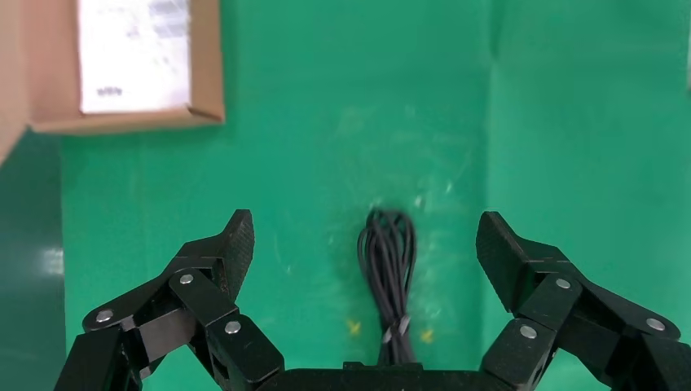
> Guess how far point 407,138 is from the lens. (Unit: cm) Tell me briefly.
About 28.9 centimetres from the camera.
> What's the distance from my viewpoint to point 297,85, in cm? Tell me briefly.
It's about 30.6 centimetres away.
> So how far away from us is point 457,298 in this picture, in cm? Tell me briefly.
It's roughly 28.7 centimetres from the lens.
